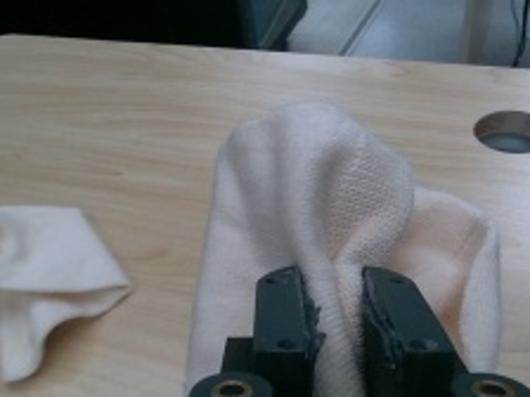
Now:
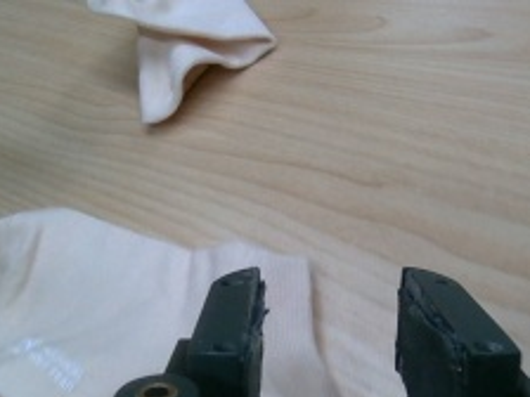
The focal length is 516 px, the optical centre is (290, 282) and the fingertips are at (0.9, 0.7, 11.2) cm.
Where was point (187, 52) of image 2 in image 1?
[47, 312]
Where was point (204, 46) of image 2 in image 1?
[63, 300]
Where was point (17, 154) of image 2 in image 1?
out of view
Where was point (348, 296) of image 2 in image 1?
out of view
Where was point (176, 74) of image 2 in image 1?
[36, 334]
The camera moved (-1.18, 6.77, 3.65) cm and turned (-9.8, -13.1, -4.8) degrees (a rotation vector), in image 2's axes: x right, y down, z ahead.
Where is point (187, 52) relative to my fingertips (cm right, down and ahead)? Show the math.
Match in image 1: (47, 312)
Lens distortion: small
Without the rotation = (47, 312) rotated by (9.8, 13.1, 4.8) degrees = (180, 210)
Shift in y = 210 - 52 = 158 px
Pixels from centre = 210 - 282 = -72 px
Depth = (focal length * move down - pixels from centre * move ahead) / shift = (516 * 6.77 - (-72) * 3.65) / 158 = (3493.32 - (-262.8)) / 158 = 3756.12 / 158 = 23.8 cm
Right of the camera = (x - centre x) * depth / focal length = (187 - 290) * 23.8 / 516 = -4.8 cm
Down from the camera = (y - centre y) * depth / focal length = (52 - 282) * 23.8 / 516 = -10.6 cm
From the fingertips = (right, down, depth) - fingertips = (-4.8, -10.6, 23.8) - (0.9, 0.7, 11.2) = (-5.7, -11.3, 12.6) cm
Would closing now pinch that exact spot? no
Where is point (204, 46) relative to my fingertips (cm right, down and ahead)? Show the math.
Match in image 1: (63, 300)
Lens distortion: small
Without the rotation = (63, 300) rotated by (9.8, 13.1, 4.8) degrees = (194, 200)
Shift in y = 200 - 46 = 154 px
Pixels from centre = 200 - 282 = -82 px
Depth = (focal length * move down - pixels from centre * move ahead) / shift = (516 * 6.77 - (-82) * 3.65) / 154 = (3493.32 - (-299.3)) / 154 = 3792.62 / 154 = 24.6 cm
Right of the camera = (x - centre x) * depth / focal length = (204 - 290) * 24.6 / 516 = -4.1 cm
Down from the camera = (y - centre y) * depth / focal length = (46 - 282) * 24.6 / 516 = -11.3 cm
From the fingertips = (right, down, depth) - fingertips = (-4.1, -11.3, 24.6) - (0.9, 0.7, 11.2) = (-5.0, -12.0, 13.4) cm
Would closing now pinch that exact spot? no
